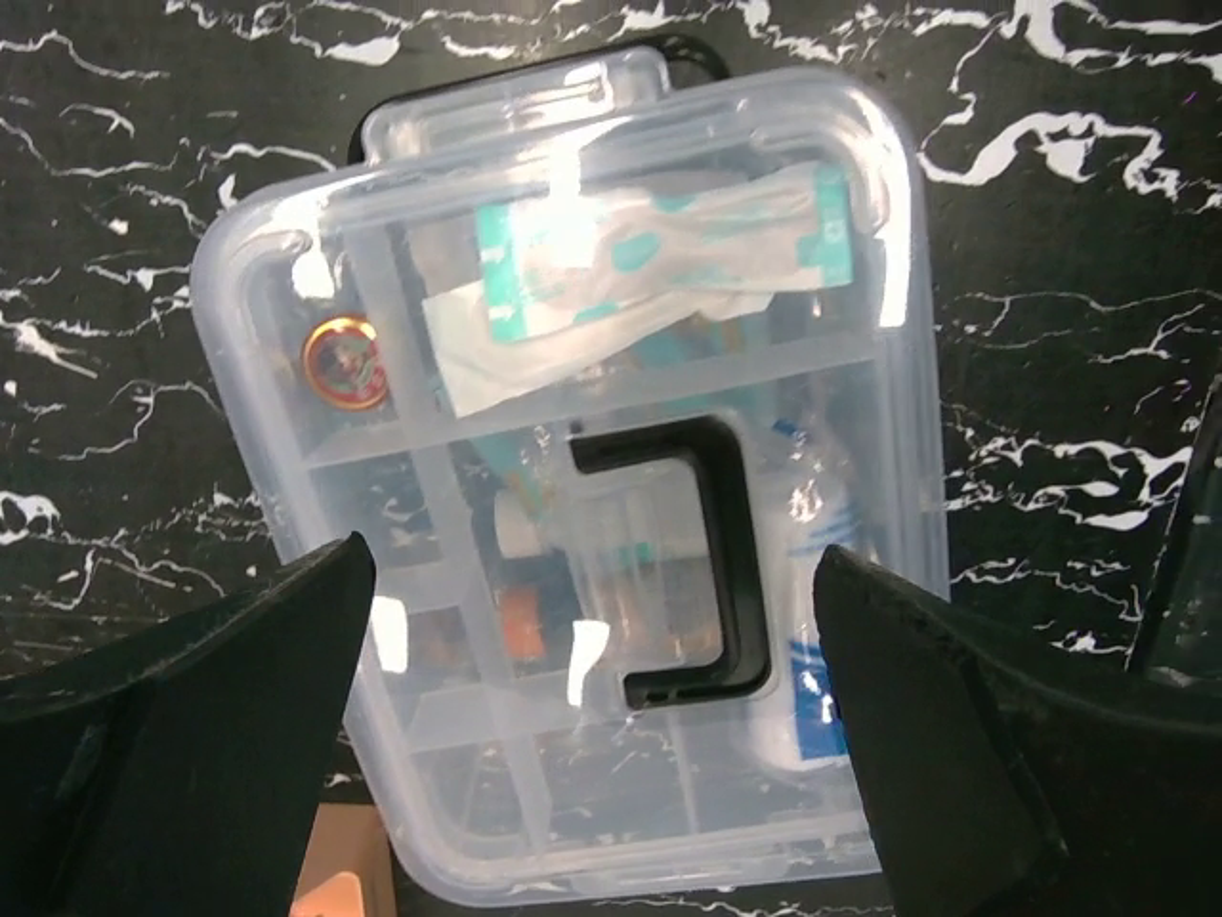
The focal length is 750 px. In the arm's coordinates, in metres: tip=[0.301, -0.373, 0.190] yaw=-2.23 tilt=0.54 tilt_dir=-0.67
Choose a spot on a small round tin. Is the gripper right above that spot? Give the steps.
Small round tin: at (340, 367)
Spot straight below the gripper: (590, 487)
Offset right in the image ~ -0.064 m
Offset up in the image ~ 0.027 m
Image right, in the arm's axes = (cos(yaw), sin(yaw)) = (cos(-2.23), sin(-2.23)) = (-0.612, -0.790)
Image up, in the arm's axes = (-sin(yaw), cos(yaw)) = (0.790, -0.612)
Move = offset right * image right + offset up * image up = -0.064 * (-0.612, -0.790) + 0.027 * (0.790, -0.612) = (0.060, 0.034) m
New position = tip + move = (0.301, -0.373) + (0.060, 0.034) = (0.361, -0.339) m
Distance to move = sqrt(0.060**2 + 0.034**2) = 0.069 m
Lined up (within 0.02 m)? 0.069 >= 0.02, so no
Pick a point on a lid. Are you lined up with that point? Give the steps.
Lid: at (592, 348)
Spot straight below the gripper: (590, 487)
Offset right in the image ~ 0.000 m
Offset up in the image ~ 0.033 m
Image right, in the arm's axes = (cos(yaw), sin(yaw)) = (cos(-2.23), sin(-2.23)) = (-0.612, -0.790)
Image up, in the arm's axes = (-sin(yaw), cos(yaw)) = (0.790, -0.612)
Move = offset right * image right + offset up * image up = 0.000 * (-0.612, -0.790) + 0.033 * (0.790, -0.612) = (0.026, -0.020) m
New position = tip + move = (0.301, -0.373) + (0.026, -0.020) = (0.327, -0.393) m
Distance to move = sqrt(0.026**2 + (-0.020)**2) = 0.033 m
Lined up (within 0.02 m)? 0.033 >= 0.02, so no
